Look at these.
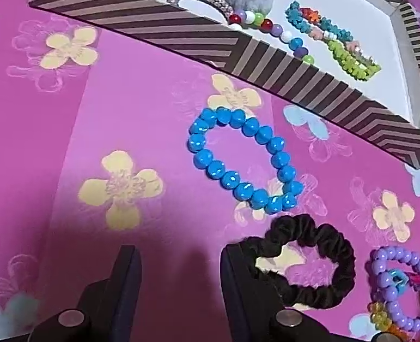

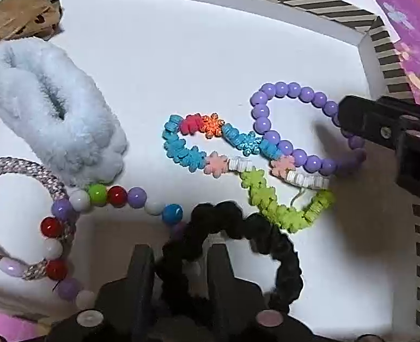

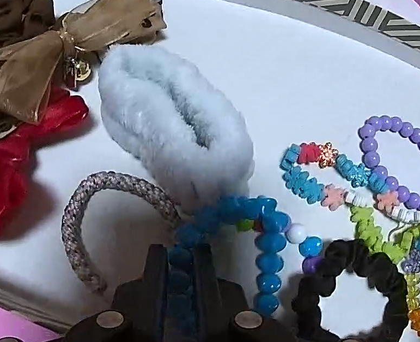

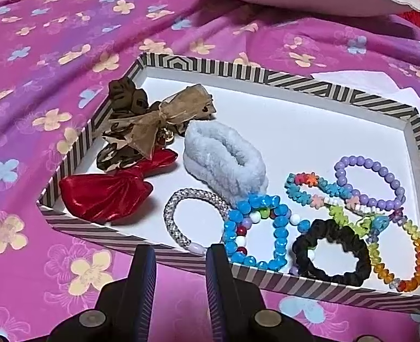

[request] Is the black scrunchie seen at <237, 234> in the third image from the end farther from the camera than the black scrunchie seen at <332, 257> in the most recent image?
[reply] nope
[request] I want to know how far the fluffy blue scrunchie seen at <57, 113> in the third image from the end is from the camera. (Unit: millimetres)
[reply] around 122 mm
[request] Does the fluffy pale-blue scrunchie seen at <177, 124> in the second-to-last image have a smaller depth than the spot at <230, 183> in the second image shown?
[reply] yep
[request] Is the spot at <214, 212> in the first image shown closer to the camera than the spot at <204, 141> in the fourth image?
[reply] yep
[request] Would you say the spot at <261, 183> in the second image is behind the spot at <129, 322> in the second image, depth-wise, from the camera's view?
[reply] yep
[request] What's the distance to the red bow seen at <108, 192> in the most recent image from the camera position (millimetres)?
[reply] around 258 mm
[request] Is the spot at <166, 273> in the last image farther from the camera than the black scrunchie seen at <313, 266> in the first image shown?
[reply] yep
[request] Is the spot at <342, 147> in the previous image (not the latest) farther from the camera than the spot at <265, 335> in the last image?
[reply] yep
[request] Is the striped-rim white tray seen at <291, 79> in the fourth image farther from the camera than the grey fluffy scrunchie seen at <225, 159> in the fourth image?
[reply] yep
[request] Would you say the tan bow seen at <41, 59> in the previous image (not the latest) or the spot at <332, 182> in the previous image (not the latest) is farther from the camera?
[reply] the spot at <332, 182> in the previous image (not the latest)
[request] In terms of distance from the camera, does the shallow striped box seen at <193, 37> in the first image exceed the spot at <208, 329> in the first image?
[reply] yep
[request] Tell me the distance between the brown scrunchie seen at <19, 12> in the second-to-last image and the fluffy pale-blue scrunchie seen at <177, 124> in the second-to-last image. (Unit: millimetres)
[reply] around 122 mm
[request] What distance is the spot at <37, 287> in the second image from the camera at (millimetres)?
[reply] around 130 mm
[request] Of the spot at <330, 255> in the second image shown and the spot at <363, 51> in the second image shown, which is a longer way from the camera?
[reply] the spot at <363, 51> in the second image shown
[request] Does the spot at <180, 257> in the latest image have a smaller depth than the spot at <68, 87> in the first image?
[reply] nope
